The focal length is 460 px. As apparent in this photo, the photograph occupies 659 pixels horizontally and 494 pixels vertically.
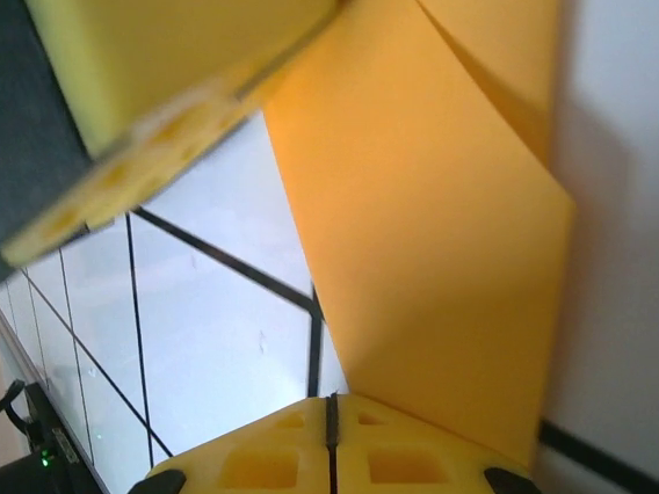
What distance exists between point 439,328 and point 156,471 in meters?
0.05

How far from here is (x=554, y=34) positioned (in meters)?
0.05

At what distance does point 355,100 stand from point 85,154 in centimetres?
4.3

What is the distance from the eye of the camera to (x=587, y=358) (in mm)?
59

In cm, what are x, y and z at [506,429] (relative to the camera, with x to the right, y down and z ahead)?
(2.6, 2.7, 6.7)

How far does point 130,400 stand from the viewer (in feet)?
0.68

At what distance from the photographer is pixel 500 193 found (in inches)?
2.38

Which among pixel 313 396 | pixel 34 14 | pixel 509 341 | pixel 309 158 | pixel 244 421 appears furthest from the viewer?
pixel 244 421

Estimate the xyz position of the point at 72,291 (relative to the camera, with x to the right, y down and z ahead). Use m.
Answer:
(-0.138, 0.024, 0.243)

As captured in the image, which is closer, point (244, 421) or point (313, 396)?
point (313, 396)

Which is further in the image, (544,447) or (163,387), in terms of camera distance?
(163,387)

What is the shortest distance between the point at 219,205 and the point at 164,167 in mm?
41

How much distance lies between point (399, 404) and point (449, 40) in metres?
0.06

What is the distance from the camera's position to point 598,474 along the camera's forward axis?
0.201 ft

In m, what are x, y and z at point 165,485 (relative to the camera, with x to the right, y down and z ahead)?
(-0.022, 0.032, 0.060)

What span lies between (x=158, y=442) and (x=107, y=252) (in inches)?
3.27

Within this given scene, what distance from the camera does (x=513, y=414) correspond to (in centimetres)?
6.6

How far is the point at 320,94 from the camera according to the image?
0.257 feet

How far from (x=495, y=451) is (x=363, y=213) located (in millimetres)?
42

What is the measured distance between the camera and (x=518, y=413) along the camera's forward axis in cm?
6.6

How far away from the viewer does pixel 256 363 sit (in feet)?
0.39

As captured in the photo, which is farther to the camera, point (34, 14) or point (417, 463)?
point (417, 463)

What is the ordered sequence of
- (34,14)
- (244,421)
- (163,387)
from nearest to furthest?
1. (34,14)
2. (244,421)
3. (163,387)
